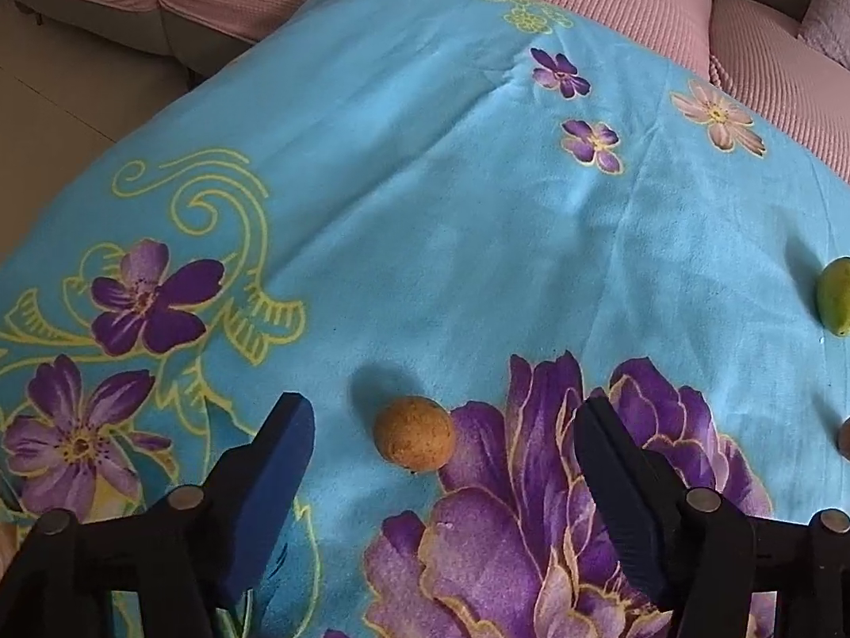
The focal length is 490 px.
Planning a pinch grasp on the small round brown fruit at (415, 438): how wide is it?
The small round brown fruit at (415, 438): about 2.5 cm.

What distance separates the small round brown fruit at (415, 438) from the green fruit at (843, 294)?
Just about 25.1 cm.

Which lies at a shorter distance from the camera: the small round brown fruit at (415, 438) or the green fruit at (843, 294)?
The small round brown fruit sits closer.

